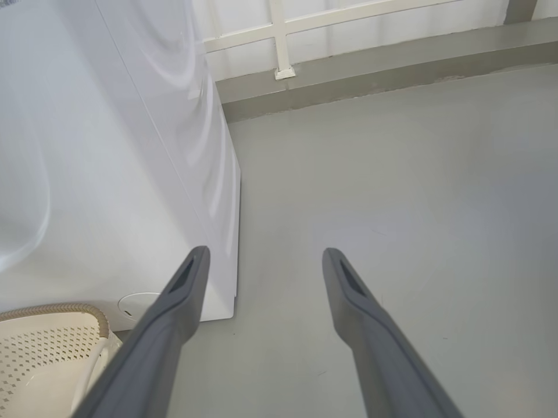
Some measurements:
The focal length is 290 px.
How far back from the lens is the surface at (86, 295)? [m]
0.356
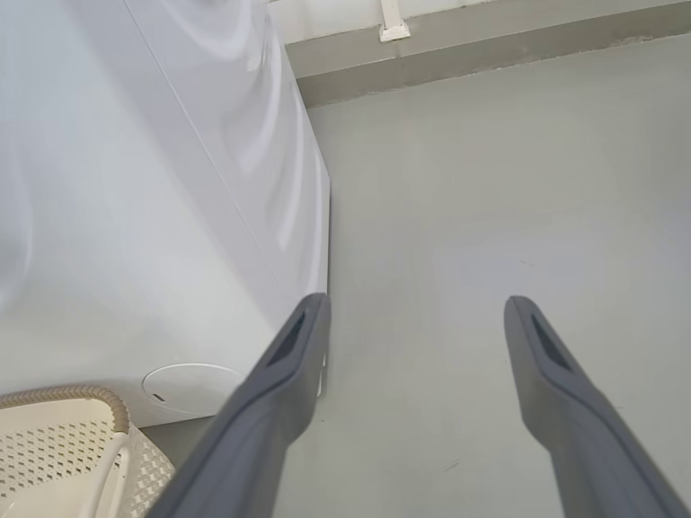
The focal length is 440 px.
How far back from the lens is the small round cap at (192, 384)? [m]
0.436
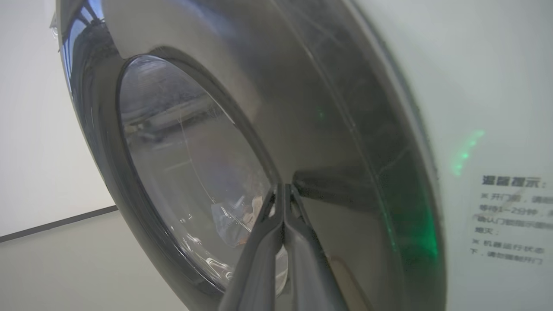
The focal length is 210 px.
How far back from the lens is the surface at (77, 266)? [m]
0.829
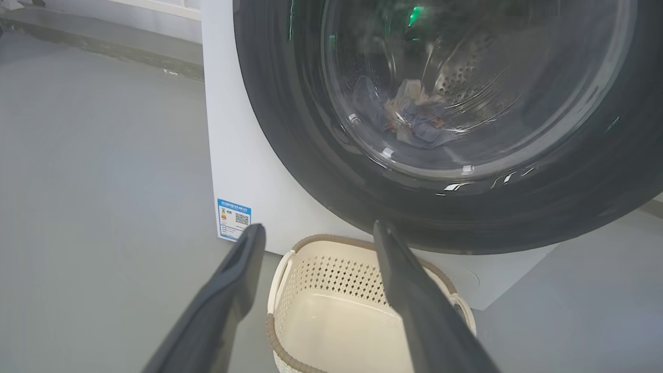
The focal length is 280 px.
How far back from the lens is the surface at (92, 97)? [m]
0.772
